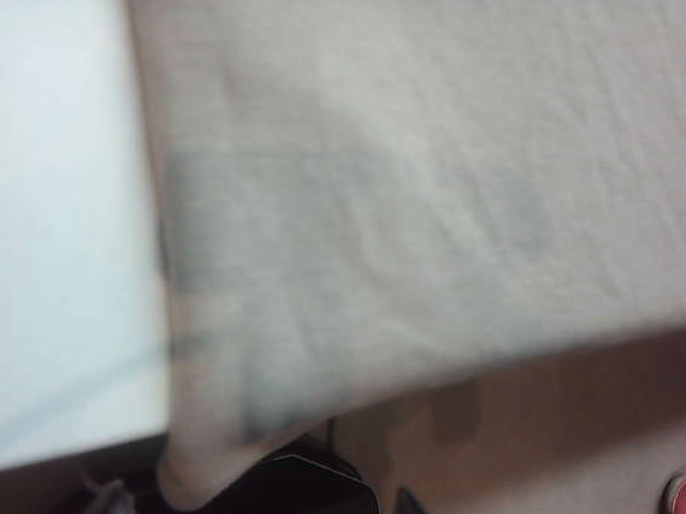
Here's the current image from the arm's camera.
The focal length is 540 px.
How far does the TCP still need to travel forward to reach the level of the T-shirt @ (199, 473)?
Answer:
0.012 meters
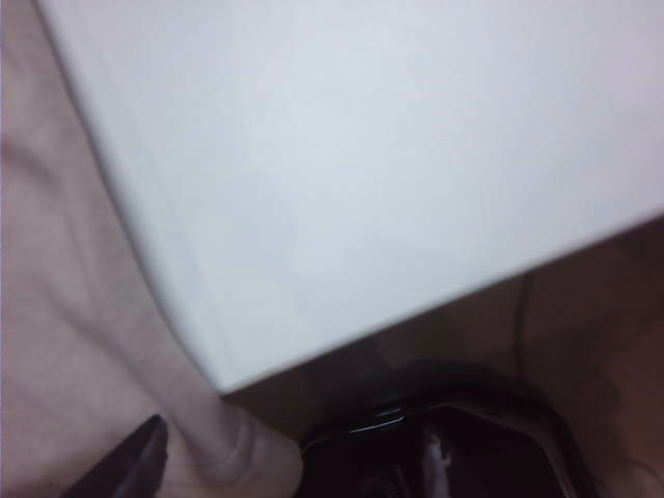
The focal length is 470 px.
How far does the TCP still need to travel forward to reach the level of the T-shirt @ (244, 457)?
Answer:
0.009 meters
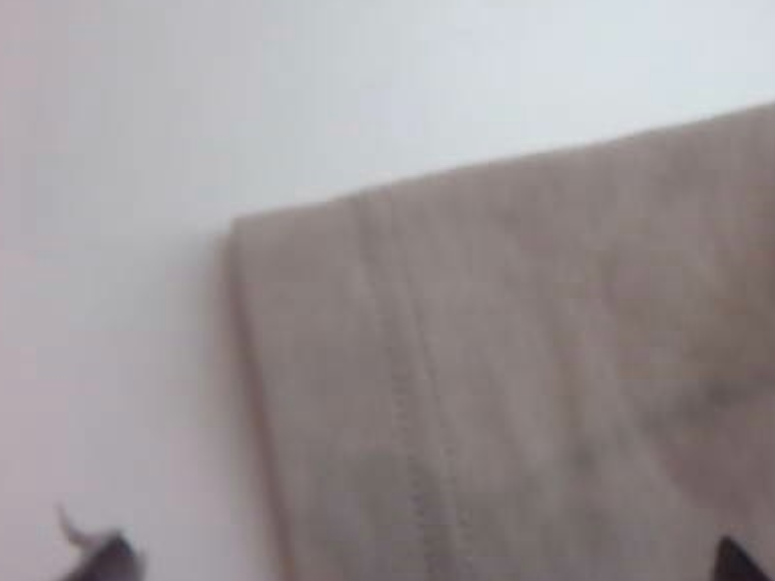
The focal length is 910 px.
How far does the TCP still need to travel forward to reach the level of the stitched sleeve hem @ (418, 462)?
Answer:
0.048 meters
